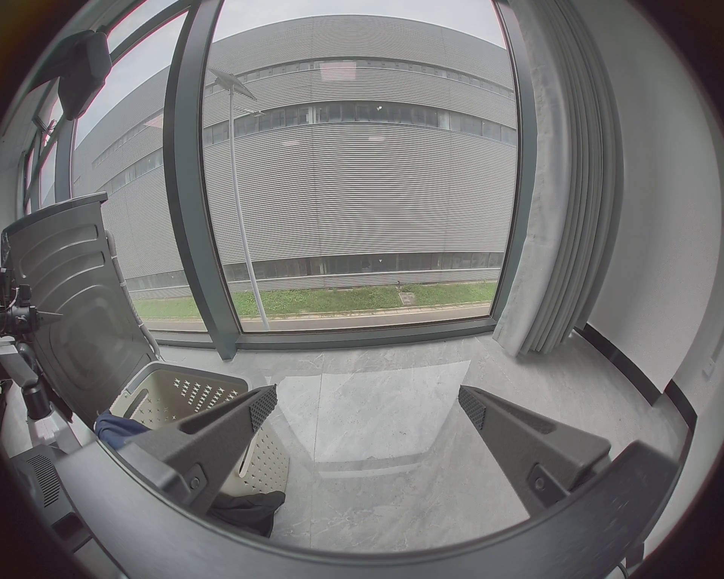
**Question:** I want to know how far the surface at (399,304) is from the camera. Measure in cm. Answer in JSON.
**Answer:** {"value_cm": 96.7}

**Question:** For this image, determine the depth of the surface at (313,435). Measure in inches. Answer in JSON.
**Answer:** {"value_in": 21.4}

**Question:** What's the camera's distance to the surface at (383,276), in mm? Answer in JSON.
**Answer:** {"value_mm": 896}

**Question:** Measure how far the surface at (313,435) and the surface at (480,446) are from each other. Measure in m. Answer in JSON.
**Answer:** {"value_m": 0.549}

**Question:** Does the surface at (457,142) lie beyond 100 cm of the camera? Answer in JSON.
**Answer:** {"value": false}

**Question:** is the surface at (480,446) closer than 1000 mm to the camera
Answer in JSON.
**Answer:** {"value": true}

